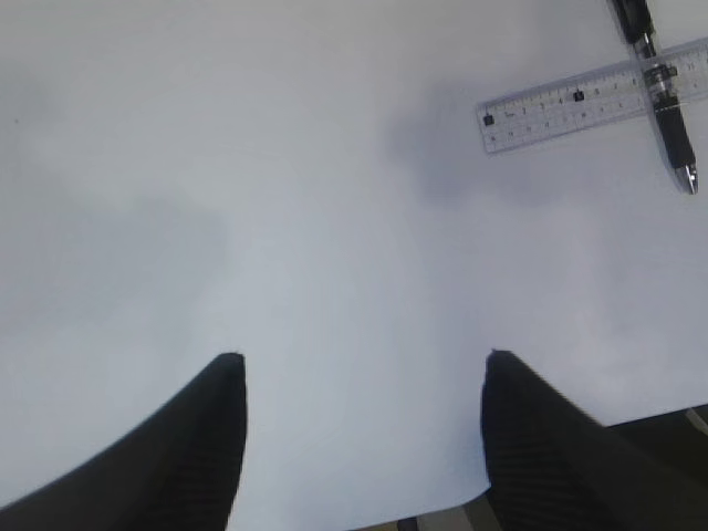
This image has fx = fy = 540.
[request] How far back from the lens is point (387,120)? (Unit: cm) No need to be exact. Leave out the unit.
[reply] 31
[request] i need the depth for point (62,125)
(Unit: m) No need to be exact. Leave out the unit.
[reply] 0.31
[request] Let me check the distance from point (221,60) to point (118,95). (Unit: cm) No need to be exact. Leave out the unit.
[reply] 6
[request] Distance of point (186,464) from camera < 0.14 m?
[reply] yes
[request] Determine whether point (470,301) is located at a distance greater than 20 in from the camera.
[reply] no
